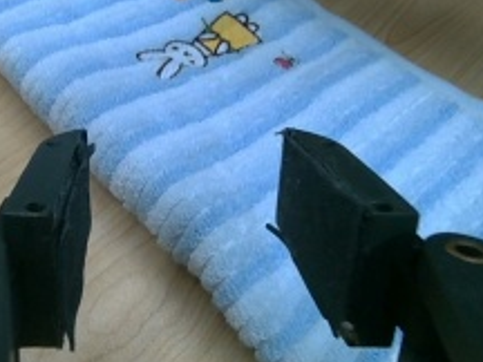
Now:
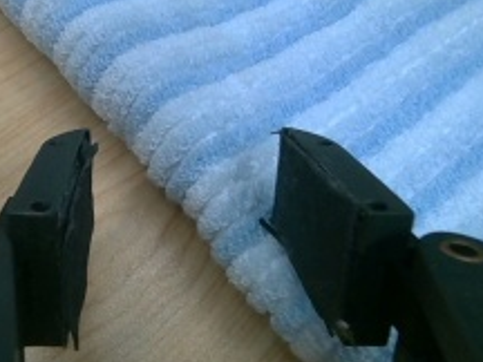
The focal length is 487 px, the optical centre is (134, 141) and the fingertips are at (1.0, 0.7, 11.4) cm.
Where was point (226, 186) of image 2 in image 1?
[217, 252]
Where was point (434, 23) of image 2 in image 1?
[373, 114]
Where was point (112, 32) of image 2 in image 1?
[123, 131]
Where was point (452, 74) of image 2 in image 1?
[387, 156]
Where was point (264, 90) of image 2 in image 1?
[243, 174]
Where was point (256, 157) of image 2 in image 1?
[242, 222]
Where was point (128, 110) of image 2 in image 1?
[139, 194]
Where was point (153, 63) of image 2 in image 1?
[156, 156]
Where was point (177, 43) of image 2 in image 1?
[174, 138]
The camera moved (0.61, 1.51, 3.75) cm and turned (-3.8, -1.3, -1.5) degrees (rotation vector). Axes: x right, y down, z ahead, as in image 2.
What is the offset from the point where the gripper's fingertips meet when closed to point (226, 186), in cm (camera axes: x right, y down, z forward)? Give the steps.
Same point in image 1: (217, 252)
Lens distortion: small
Without the rotation = (217, 252) rotated by (3.8, 1.3, 1.5) degrees = (225, 221)
Disparity in y = 221 - 186 = 35 px
Pixels from centre = 221 - 141 = 80 px
Depth = (focal length * move down - pixels from centre * move ahead) / disparity = (487 * 1.51 - 80 * 3.75) / 35 = (735.37 - 300) / 35 = 435.37 / 35 = 12.4 cm
Right of the camera = (x - centre x) * depth / focal length = (226 - 134) * 12.4 / 487 = 2.3 cm
Down from the camera = (y - centre y) * depth / focal length = (186 - 141) * 12.4 / 487 = 1.1 cm
From the fingertips = (right, down, depth) - fingertips = (2.3, 1.1, 12.4) - (1.0, 0.7, 11.4) = (1.3, 0.4, 1.0) cm
Between the fingers? maybe
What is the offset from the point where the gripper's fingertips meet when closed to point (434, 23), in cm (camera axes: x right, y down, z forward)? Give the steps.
Same point in image 1: (373, 114)
Lens distortion: small
Without the rotation = (373, 114) rotated by (3.8, 1.3, 1.5) degrees = (389, 87)
Disparity in y = 87 - 23 = 64 px
Pixels from centre = 87 - 141 = -54 px
Depth = (focal length * move down - pixels from centre * move ahead) / disparity = (487 * 1.51 - (-54) * 3.75) / 64 = (735.37 - (-202.5)) / 64 = 937.87 / 64 = 14.7 cm
Right of the camera = (x - centre x) * depth / focal length = (434 - 134) * 14.7 / 487 = 9.1 cm
Down from the camera = (y - centre y) * depth / focal length = (23 - 141) * 14.7 / 487 = -3.6 cm
From the fingertips = (right, down, depth) - fingertips = (9.1, -3.6, 14.7) - (1.0, 0.7, 11.4) = (8.1, -4.3, 3.3) cm
Between the fingers? no
